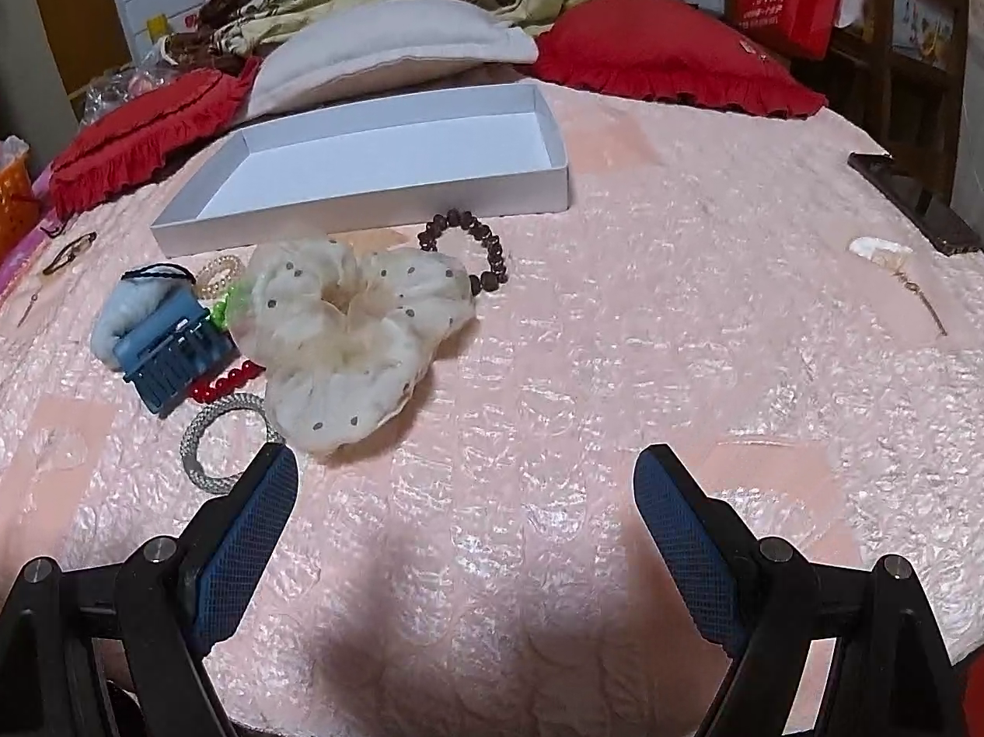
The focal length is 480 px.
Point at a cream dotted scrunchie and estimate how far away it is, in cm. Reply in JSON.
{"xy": [347, 331], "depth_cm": 21.9}
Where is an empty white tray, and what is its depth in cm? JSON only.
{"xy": [375, 211], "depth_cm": 32.1}
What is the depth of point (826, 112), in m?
0.43
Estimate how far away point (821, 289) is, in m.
0.23
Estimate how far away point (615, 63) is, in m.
0.49
